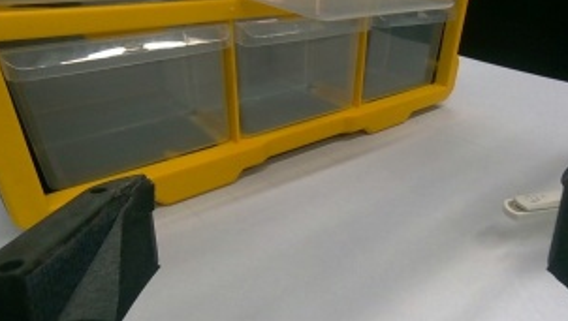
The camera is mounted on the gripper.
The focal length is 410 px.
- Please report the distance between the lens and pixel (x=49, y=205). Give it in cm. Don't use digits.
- twenty-three centimetres
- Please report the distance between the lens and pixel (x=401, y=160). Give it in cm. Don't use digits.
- thirty-three centimetres
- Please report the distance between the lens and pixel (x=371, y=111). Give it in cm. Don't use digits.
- thirty-six centimetres
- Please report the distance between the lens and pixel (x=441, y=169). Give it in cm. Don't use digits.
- thirty-two centimetres
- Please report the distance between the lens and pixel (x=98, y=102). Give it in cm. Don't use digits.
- twenty-three centimetres
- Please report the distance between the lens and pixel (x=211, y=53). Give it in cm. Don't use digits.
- twenty-five centimetres
